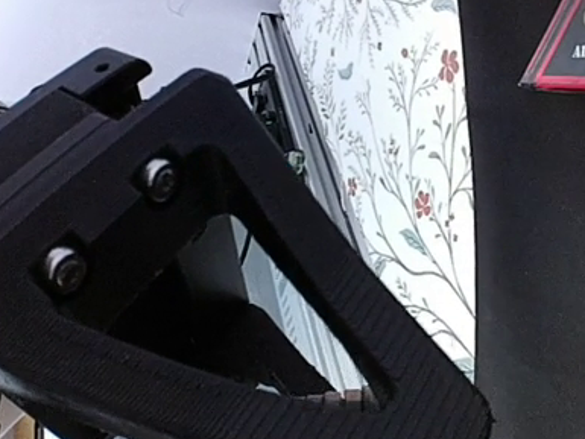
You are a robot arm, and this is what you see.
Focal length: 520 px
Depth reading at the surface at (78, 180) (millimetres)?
73 millimeters
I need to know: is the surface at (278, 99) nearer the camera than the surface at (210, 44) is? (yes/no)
yes
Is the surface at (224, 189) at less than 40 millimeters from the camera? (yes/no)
no
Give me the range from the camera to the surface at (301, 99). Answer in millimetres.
476 millimeters
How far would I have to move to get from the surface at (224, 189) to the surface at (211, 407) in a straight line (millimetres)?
40 millimeters
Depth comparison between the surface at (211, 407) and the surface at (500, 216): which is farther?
the surface at (500, 216)
